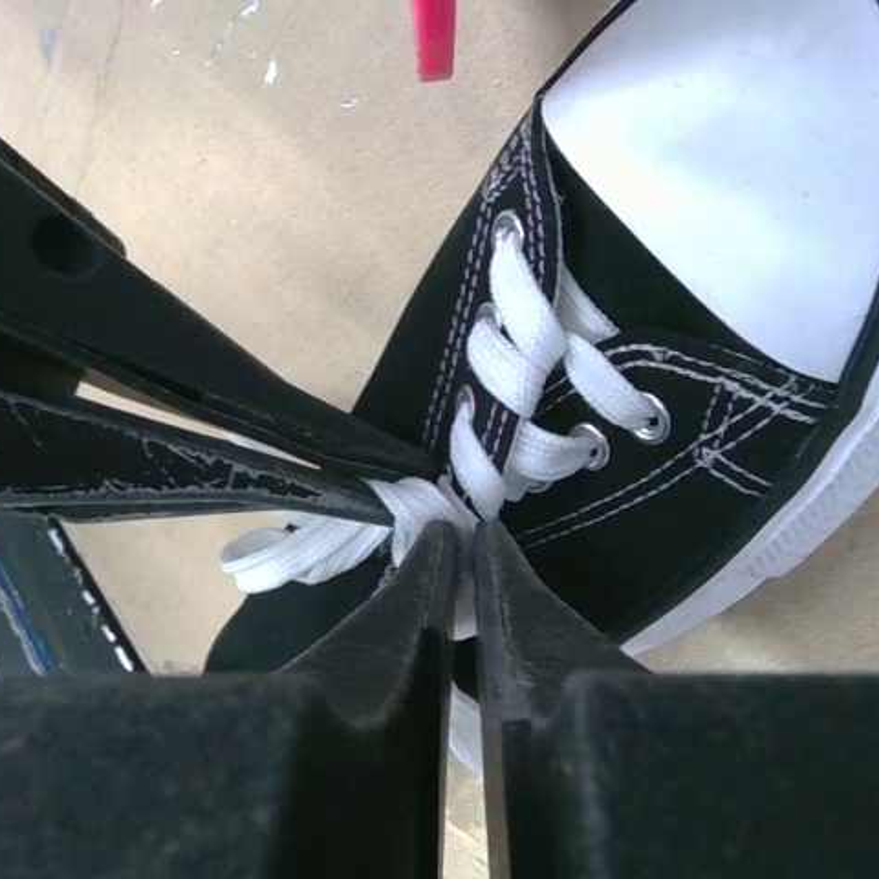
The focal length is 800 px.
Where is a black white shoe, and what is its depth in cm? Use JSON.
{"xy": [698, 310], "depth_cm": 12.6}
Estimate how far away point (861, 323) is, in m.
0.115
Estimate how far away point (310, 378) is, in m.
0.240
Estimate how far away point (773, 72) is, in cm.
11.0
